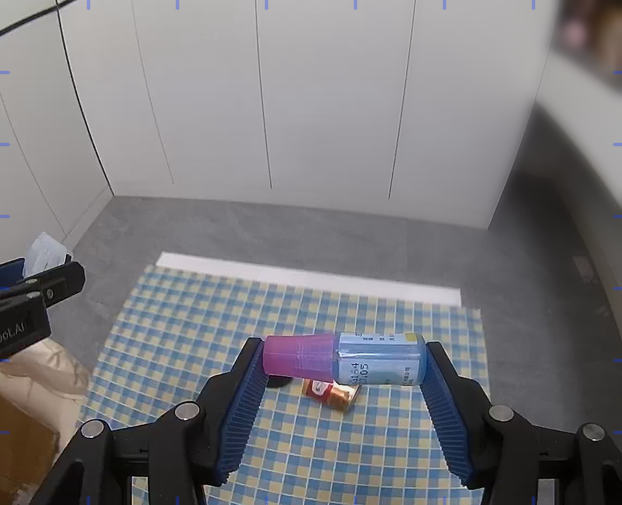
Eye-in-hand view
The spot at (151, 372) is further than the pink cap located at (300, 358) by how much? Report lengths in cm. That's about 33.3cm.
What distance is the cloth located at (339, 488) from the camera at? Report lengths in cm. Looks like 33.1cm.
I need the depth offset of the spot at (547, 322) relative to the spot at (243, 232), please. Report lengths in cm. About -34.6cm.
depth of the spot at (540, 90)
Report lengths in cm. Roughly 79.1cm.
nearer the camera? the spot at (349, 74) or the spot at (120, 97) That would be the spot at (349, 74).
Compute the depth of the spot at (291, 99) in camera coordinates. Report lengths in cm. The depth is 104.6cm.
